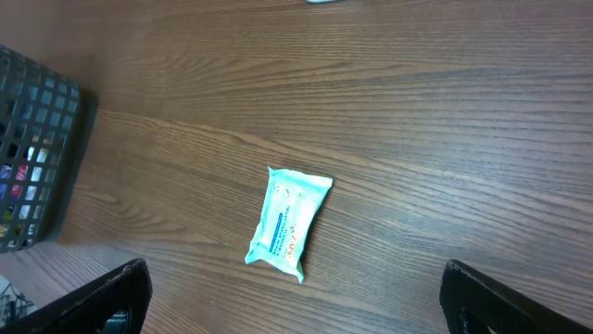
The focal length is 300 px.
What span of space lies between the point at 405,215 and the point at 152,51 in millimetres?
561

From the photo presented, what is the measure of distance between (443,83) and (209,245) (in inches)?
14.87

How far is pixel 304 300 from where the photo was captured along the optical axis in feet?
1.200

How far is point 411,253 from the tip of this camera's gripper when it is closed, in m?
0.268

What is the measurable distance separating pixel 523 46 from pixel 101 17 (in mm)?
840

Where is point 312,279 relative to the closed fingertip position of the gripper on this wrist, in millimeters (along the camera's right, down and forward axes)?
(23, 104, 271)

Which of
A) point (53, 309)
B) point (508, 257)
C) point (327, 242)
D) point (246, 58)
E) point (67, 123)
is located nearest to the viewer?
point (53, 309)

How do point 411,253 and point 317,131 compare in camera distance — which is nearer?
point 411,253

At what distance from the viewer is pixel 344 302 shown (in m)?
0.344

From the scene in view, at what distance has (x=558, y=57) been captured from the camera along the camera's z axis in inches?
11.68

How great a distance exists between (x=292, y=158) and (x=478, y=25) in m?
0.267

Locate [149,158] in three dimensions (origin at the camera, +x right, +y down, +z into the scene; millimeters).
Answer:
(-259, -13, 539)

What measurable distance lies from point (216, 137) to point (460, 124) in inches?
13.39

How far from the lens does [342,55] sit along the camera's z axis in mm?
405

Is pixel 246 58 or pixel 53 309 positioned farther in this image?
pixel 246 58

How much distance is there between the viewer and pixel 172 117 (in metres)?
0.531

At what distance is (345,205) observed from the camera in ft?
1.198

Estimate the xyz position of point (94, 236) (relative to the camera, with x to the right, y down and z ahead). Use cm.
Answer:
(-37.9, 13.4, 56.8)

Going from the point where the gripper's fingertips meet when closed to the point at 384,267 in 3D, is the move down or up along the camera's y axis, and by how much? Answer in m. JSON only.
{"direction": "down", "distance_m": 0.078}

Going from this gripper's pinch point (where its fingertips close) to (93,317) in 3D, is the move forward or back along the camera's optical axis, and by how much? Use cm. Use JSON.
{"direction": "back", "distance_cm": 2.5}

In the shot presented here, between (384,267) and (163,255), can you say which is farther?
(163,255)

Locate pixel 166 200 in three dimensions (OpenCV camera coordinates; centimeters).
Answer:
(-21.3, 5.9, 50.1)

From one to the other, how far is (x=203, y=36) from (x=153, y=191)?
288mm

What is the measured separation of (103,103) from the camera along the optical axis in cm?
63.9

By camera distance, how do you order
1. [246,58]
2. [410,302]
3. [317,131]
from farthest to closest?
1. [246,58]
2. [317,131]
3. [410,302]

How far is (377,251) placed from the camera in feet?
1.110

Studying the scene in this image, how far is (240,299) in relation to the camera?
405 millimetres
